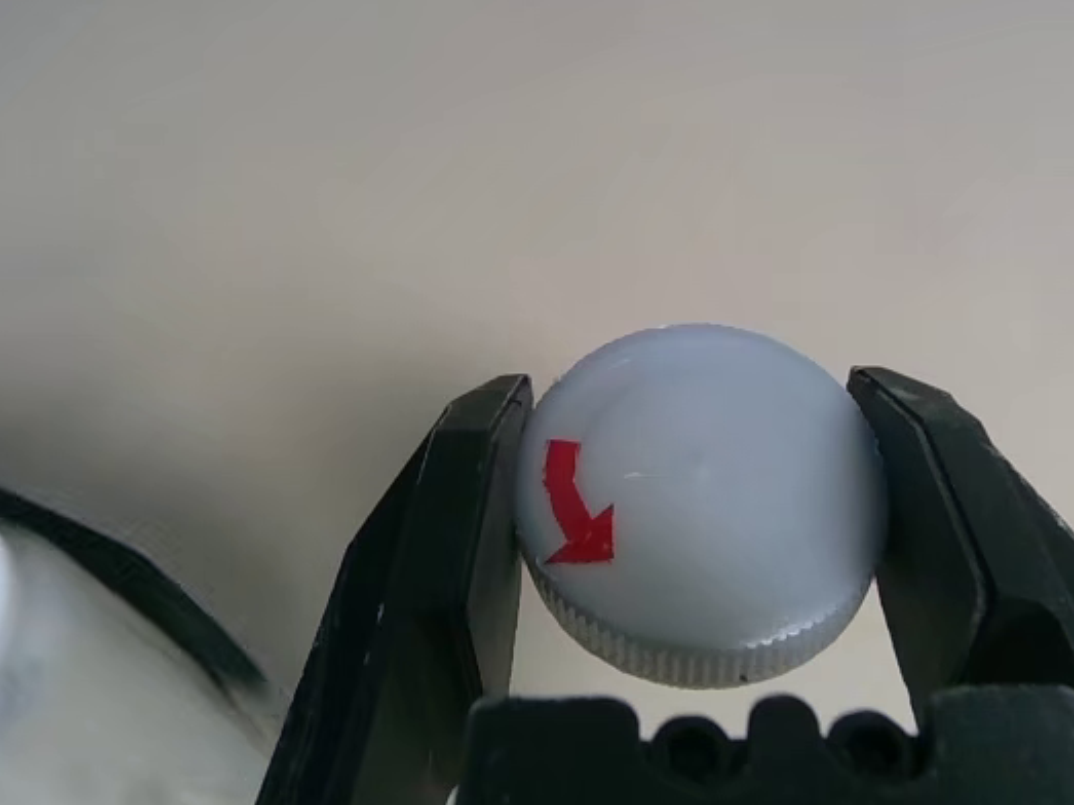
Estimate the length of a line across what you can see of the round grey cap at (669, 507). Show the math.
Physical size ≈ 4.9 cm
Edge pixels: (516, 507), (884, 507)
Size in pixels = 884 - 516 = 368 px
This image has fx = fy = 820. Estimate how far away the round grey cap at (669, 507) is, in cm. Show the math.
Depth = focal length · physical size / size in pixels = 820 · 4.9 / 368 = 10.9 cm
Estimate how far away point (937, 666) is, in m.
0.090
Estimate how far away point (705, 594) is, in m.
0.098
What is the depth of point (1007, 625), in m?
0.080
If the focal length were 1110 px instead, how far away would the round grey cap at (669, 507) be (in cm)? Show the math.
Depth = focal length · physical size / size in pixels = 1110 · 4.9 / 368 = 14.8 cm
